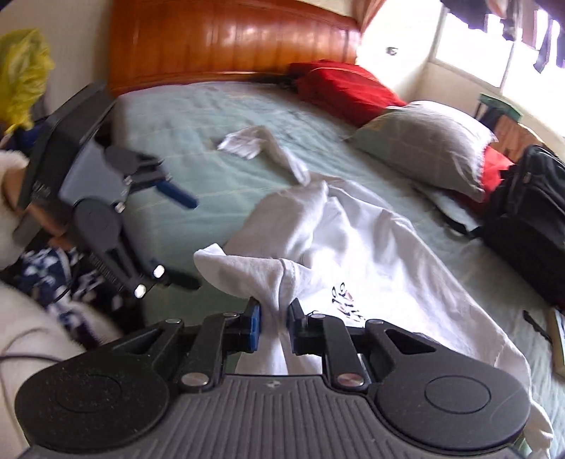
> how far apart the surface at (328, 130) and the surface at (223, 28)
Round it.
81 cm or so.
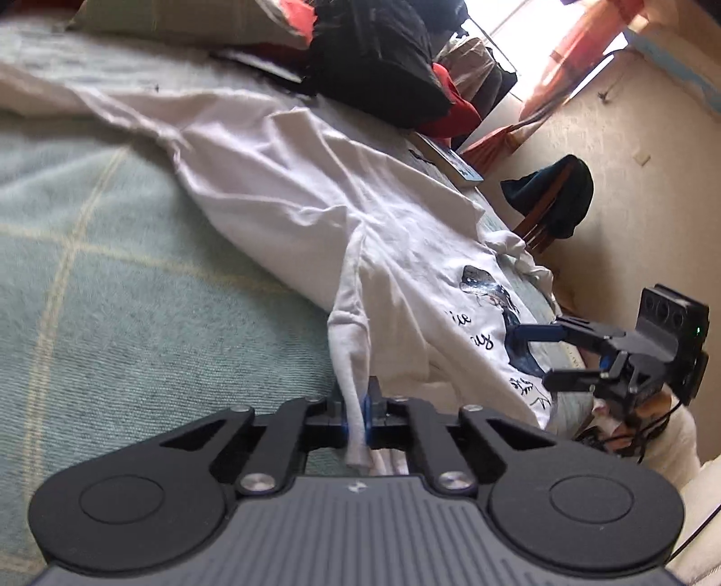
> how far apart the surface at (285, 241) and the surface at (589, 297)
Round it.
173 cm or so.
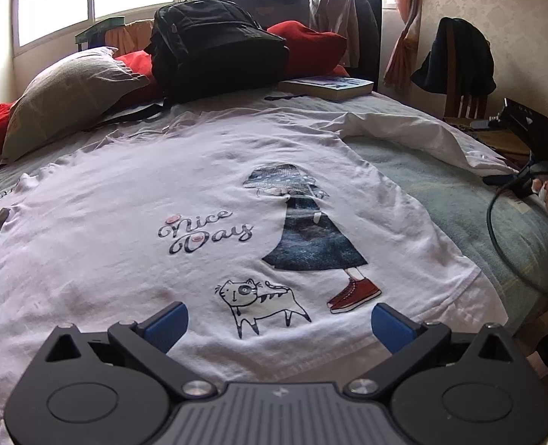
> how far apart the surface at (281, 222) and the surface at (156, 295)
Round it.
11 cm or so.
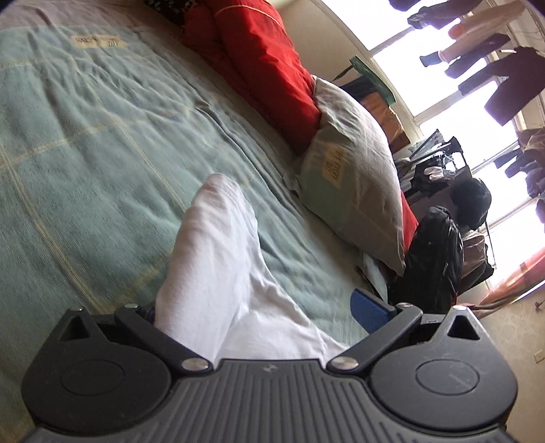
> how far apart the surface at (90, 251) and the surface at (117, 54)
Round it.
36 cm or so.
